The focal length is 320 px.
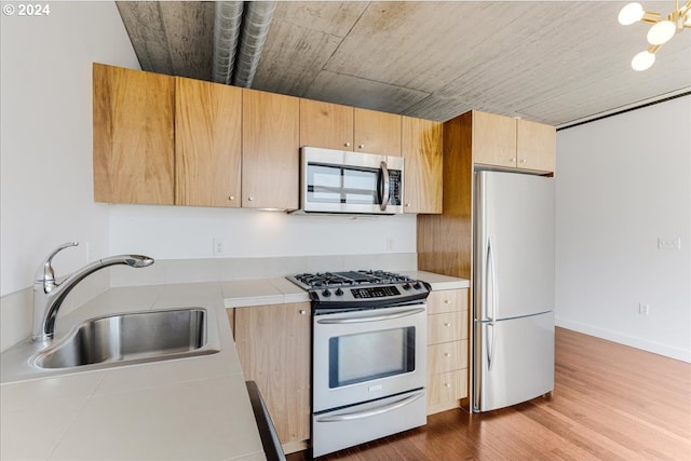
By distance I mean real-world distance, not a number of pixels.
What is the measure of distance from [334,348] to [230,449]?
4.75 ft

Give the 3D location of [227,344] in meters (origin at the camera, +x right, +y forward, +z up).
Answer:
(-0.39, 1.06, -0.38)

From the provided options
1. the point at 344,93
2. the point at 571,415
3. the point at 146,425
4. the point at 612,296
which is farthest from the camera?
the point at 612,296

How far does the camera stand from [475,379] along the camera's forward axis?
2402 mm

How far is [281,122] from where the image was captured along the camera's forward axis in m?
2.16

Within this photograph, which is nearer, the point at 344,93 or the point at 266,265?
the point at 266,265

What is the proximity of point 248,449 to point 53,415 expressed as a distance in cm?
44

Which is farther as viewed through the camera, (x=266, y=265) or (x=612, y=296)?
(x=612, y=296)

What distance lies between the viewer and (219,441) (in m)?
0.58

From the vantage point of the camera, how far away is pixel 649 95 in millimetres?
3197

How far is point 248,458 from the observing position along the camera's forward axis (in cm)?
53

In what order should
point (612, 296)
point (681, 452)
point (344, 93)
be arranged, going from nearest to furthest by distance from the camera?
point (681, 452), point (344, 93), point (612, 296)

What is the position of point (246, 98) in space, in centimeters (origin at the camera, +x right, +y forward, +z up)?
(-63, 207, 84)

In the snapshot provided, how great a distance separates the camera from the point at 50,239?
1.24 m

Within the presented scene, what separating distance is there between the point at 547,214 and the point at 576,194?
1.92 m

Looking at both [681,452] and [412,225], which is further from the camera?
[412,225]

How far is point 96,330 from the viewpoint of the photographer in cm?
133

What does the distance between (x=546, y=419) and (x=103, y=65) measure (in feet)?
11.7

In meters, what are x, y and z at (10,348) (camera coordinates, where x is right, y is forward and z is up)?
(-1.01, 0.97, -0.36)

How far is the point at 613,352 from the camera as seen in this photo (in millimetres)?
3371

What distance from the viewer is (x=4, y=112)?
992 millimetres

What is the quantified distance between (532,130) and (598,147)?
6.01ft

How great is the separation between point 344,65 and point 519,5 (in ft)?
3.79
